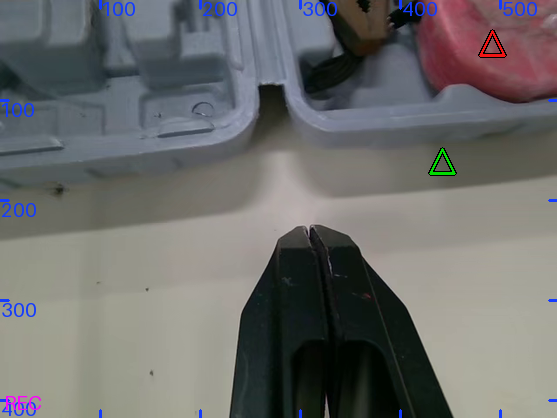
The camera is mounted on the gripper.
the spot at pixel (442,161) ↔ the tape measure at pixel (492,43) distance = 4 cm
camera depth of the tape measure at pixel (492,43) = 11 cm
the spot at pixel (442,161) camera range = 11 cm
